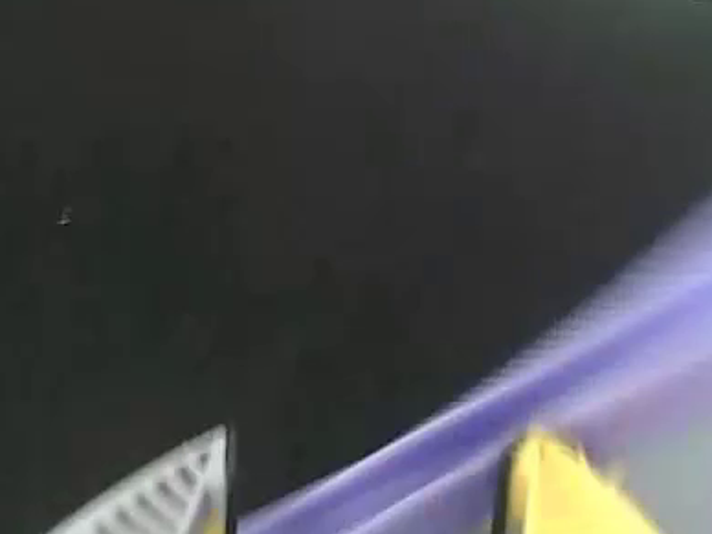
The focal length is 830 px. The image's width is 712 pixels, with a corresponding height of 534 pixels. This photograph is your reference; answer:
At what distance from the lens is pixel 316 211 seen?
33.9cm

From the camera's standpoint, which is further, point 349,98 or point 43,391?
point 349,98

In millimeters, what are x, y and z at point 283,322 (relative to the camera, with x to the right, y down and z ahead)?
(-27, 20, 309)

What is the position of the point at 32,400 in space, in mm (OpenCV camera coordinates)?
(-105, 43, 265)

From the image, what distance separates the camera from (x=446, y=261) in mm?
347

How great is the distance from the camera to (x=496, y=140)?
390mm

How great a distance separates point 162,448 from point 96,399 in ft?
0.090

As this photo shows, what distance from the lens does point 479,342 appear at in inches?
13.11

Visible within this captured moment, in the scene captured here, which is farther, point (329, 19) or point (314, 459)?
point (329, 19)

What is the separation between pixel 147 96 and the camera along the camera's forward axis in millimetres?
341

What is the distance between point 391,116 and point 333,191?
55 mm

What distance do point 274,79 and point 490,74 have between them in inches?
4.34

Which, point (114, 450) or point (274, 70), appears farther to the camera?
point (274, 70)

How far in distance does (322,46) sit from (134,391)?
0.191 m

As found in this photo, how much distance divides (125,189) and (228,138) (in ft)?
0.169

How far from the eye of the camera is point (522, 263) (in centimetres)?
35.9

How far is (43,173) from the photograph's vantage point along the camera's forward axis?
308 mm

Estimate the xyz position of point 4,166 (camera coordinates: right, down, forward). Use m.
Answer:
(-0.132, -0.038, 0.304)

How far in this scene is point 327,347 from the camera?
31.0 cm

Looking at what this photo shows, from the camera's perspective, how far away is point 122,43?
352 millimetres

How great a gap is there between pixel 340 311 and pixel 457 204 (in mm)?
80
